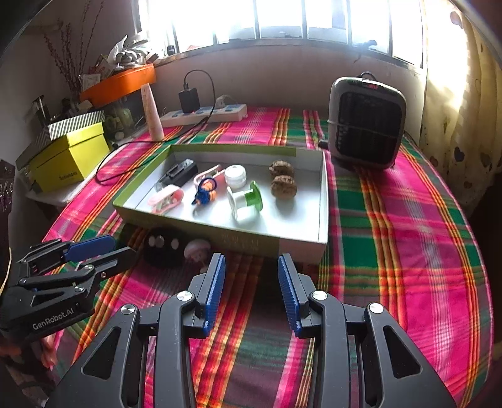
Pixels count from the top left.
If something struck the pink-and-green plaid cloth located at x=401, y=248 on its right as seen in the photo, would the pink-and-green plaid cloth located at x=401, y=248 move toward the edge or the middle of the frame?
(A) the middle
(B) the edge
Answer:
(A)
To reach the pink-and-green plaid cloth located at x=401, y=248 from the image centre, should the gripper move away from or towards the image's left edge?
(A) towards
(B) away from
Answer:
(B)
